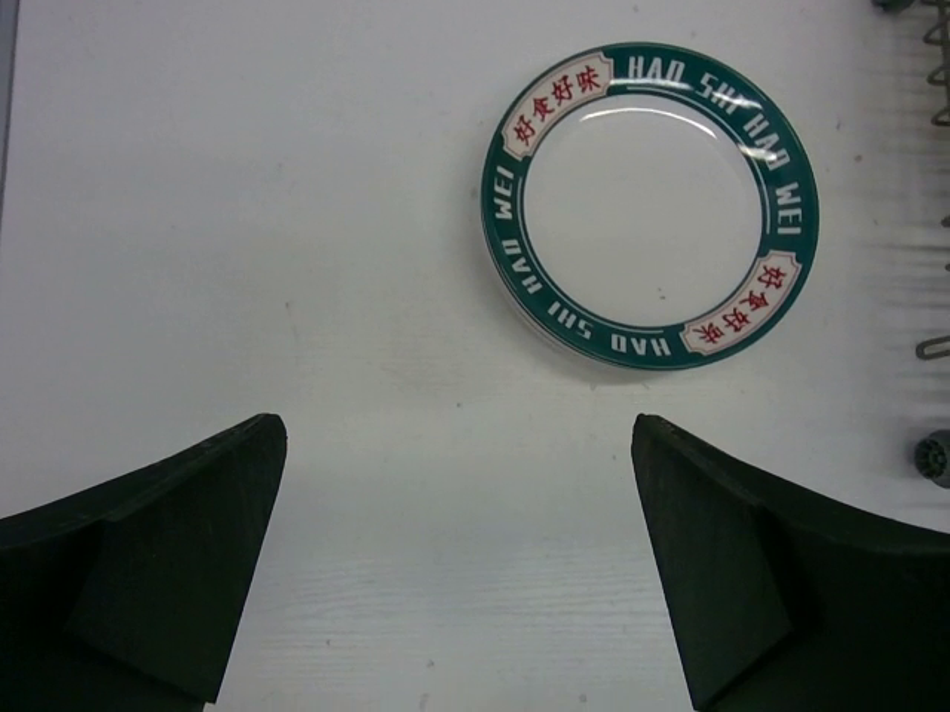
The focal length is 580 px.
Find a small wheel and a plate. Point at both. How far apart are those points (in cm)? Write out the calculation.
Small wheel: at (925, 451), depth ≈ 35.5 cm
Plate: at (650, 196), depth ≈ 36.9 cm
Gap in the image plane ≈ 23.2 cm
Depth gap = 36.9 - 35.5 = 1.4 cm
Total distance = √(gap in the image plane² + depth gap²) = √(23.2² + 1.4²) = 23.2 cm
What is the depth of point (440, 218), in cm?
37.2
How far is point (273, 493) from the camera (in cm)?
14.4
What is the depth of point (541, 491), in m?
0.353
